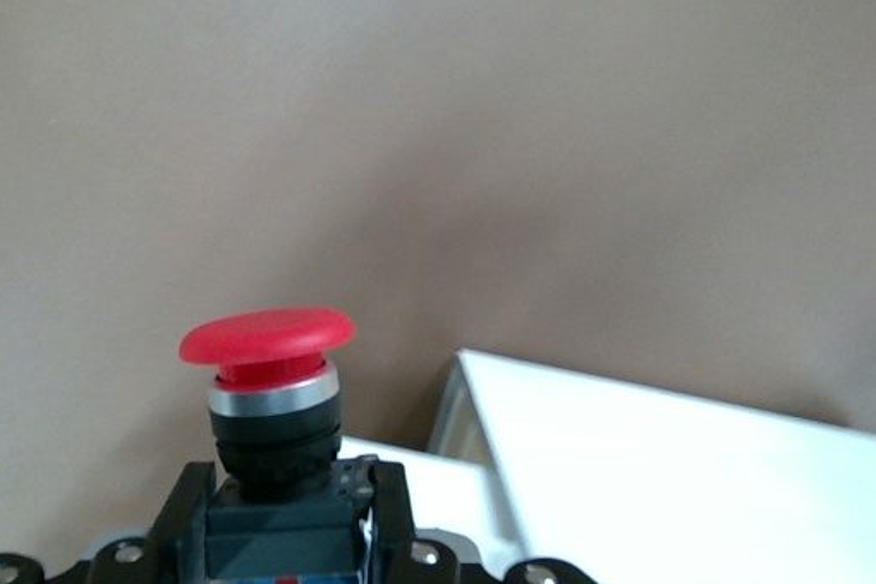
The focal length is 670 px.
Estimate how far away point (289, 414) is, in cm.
14.2
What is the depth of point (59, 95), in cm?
44.4
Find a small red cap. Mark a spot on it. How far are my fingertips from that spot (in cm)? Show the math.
Where the fingertips would meet: at (297, 504), depth ≈ 16.4 cm
Small red cap: at (261, 349), depth ≈ 14.1 cm
Forward = object depth - fingertip depth = 14.1 - 16.4 = -2.3 cm
Right of the fingertips ≈ -0.6 cm
Down from the fingertips ≈ -4.1 cm
Total distance = √(forward² + right² + down²) = √((-2.3)² + (-0.6)² + (-4.1)²) = 4.7 cm
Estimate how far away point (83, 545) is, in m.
0.56
